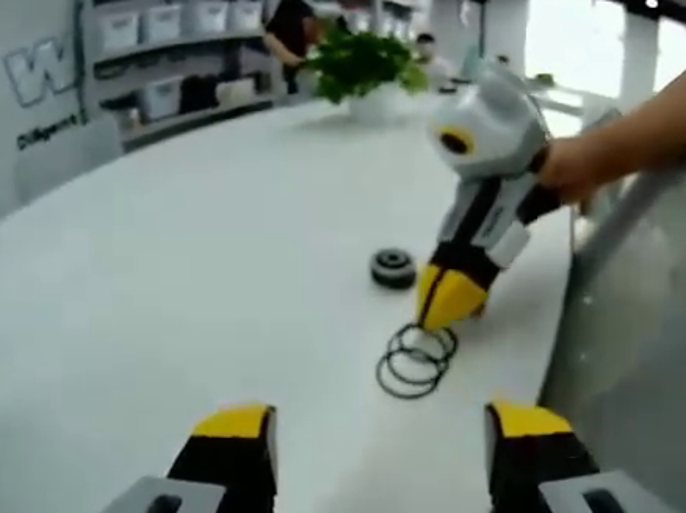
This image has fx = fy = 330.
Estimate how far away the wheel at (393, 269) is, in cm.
31.4
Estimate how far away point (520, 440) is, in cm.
7.8
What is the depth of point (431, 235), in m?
0.383
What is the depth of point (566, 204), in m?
0.256
